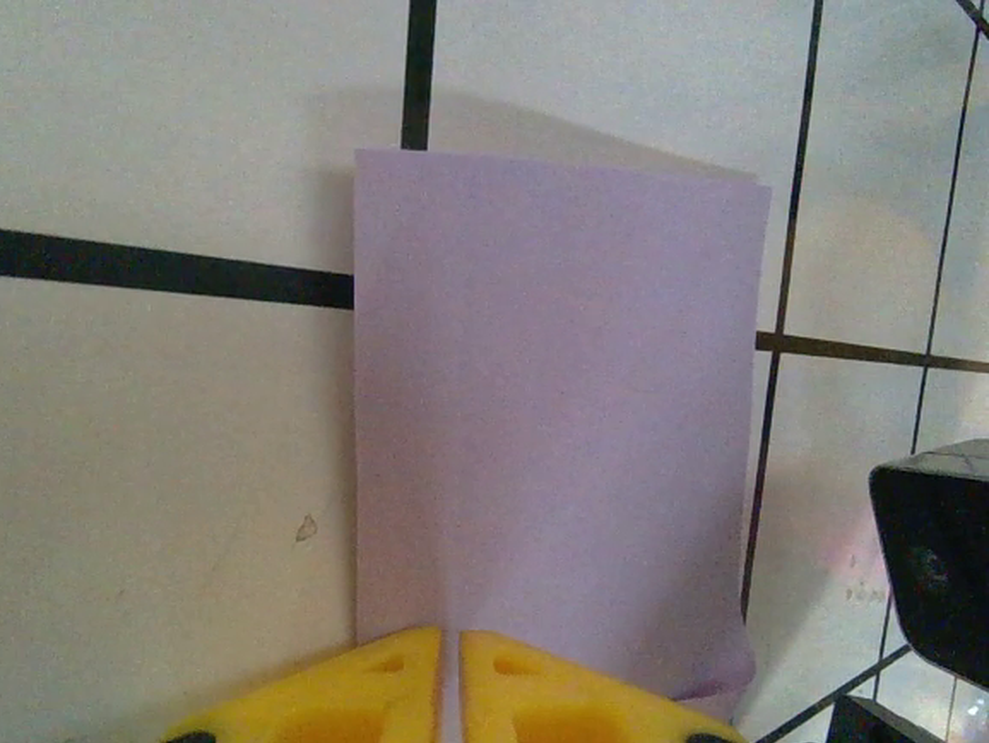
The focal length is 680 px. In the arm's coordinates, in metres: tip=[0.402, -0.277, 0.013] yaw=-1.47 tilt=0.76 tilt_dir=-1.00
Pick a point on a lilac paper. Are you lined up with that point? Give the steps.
Lilac paper: pixel (553, 315)
Spot straight below the gripper: (436, 654)
Offset right in the picture ≈ 0.021 m
Offset up in the picture ≈ 0.048 m
Picture right, in the arm's axes = (cos(yaw), sin(yaw)) = (cos(-1.47), sin(-1.47)) = (0.101, -0.995)
Picture up, in the arm's axes = (-sin(yaw), cos(yaw)) = (0.995, 0.101)
Move = offset right · picture right + offset up · picture up = 0.021 · (0.101, -0.995) + 0.048 · (0.995, 0.101) = (0.050, -0.016) m
Target = tip + move = (0.402, -0.277) + (0.050, -0.016) = (0.452, -0.293) m
Length of the move = √(0.050² + (-0.016)²) = 0.052 m
Lined up (within 0.02 m)? 0.052 ≥ 0.02, so no
